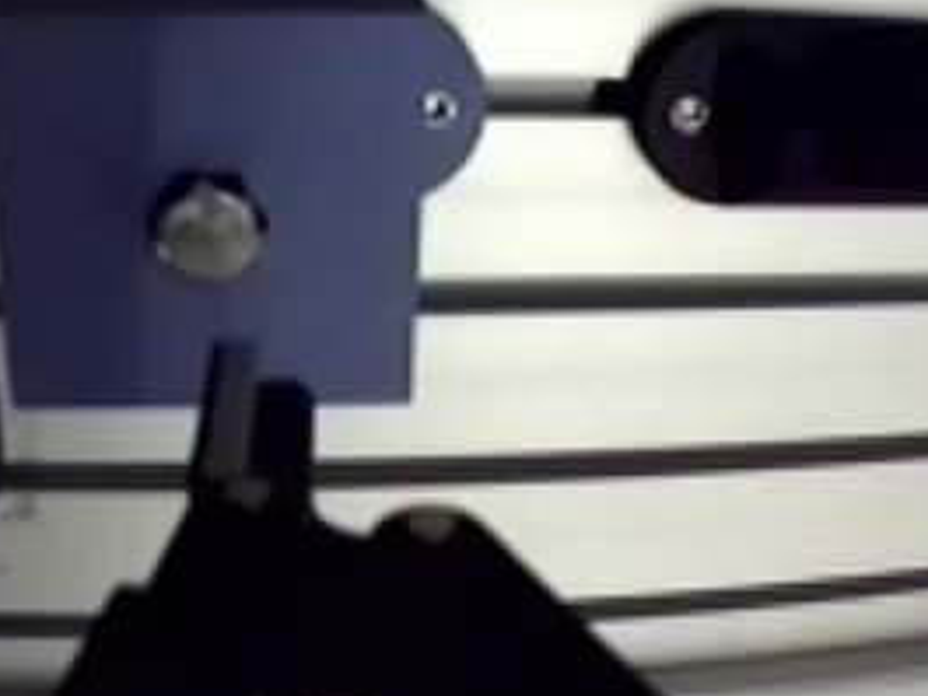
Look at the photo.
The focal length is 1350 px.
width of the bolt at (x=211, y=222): 1.9 centimeters.
